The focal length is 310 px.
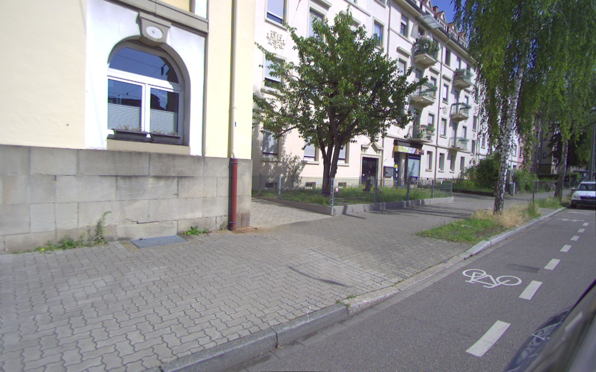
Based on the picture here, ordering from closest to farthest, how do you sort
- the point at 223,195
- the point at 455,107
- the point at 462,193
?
the point at 223,195 < the point at 462,193 < the point at 455,107

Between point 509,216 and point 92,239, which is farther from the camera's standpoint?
point 509,216

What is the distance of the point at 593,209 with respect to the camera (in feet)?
52.1

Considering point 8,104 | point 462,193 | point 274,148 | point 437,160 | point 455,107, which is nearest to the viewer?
point 8,104

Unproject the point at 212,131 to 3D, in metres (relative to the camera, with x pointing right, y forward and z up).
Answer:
(-1.73, 6.54, 1.05)

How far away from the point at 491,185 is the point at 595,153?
25.7 m

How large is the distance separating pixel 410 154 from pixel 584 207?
10.7m

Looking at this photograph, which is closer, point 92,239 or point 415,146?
point 92,239

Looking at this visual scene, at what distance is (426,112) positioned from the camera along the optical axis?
26.6m

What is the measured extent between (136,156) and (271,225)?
11.3 ft

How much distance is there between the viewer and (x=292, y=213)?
364 inches

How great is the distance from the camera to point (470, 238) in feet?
23.8

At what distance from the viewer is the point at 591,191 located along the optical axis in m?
16.9

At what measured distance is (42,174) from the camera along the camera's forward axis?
4.62m

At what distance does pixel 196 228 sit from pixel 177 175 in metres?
1.12

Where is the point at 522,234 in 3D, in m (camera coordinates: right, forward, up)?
(6.35, 8.58, -1.39)

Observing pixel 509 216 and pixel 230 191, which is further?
pixel 509 216

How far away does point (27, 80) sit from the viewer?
4.47m

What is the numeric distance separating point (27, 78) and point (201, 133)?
2839 mm

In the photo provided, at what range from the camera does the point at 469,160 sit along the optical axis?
34.5 m

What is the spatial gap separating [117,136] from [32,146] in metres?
1.20

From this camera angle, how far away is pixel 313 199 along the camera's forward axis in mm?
10730

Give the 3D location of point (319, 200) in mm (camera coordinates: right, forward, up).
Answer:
(852, 10456, -592)
